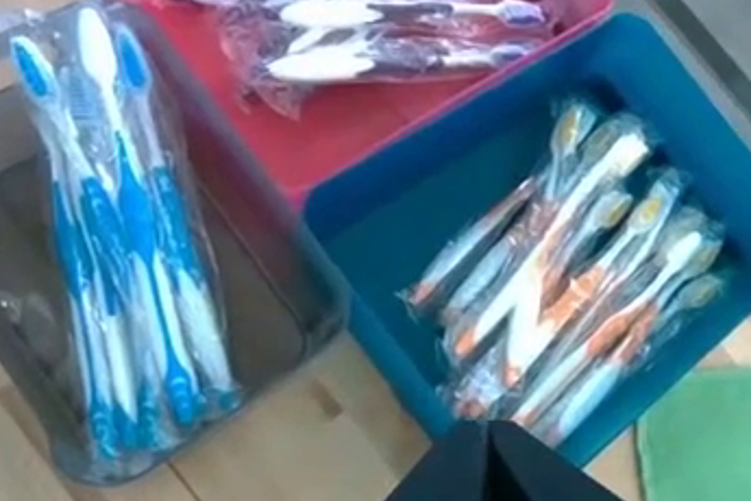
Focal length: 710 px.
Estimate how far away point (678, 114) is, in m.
0.440
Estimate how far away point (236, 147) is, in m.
0.331
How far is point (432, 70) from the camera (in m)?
0.423
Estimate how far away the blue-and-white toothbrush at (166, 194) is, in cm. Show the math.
Physical size ≈ 18.3 cm
Edge pixels: (120, 23), (225, 410)
Size in the image = √((225 − 120)² + (410 − 23)²) = 401 px
Depth = focal length × physical size ÷ size in the image = 710 × 18.3 ÷ 401 = 32.4 cm
